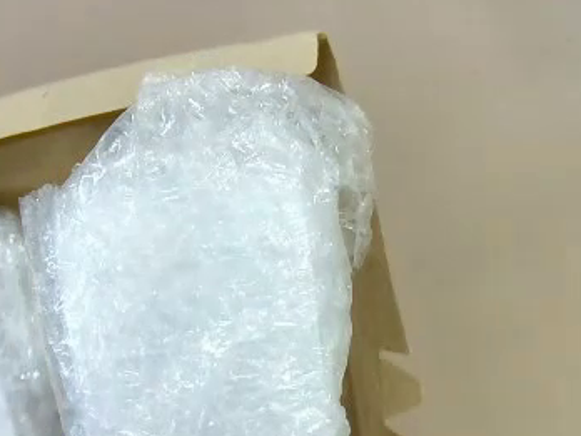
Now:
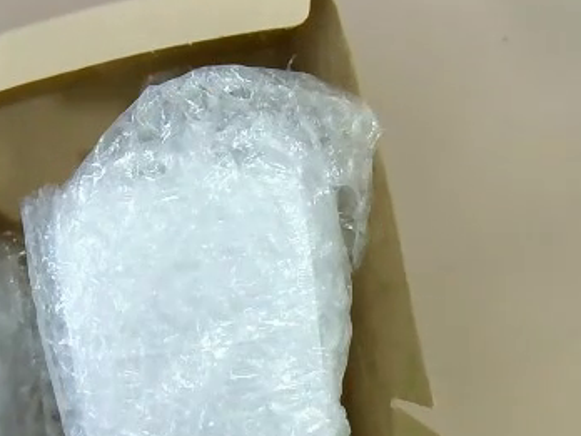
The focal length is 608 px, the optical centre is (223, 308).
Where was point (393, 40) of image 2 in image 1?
[387, 79]
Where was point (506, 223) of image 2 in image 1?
[480, 227]
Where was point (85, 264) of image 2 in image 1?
moved
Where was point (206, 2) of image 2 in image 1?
[244, 56]
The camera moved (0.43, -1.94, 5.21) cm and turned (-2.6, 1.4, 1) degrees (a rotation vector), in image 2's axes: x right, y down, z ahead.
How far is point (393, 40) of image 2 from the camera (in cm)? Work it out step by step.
Match in image 1: (387, 79)
Lens distortion: too large to triangulate
Estimated depth ≈ 20.0 cm
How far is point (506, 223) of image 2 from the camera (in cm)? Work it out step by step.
Match in image 1: (480, 227)
Lens distortion: too large to triangulate
Estimated depth ≈ 21.5 cm
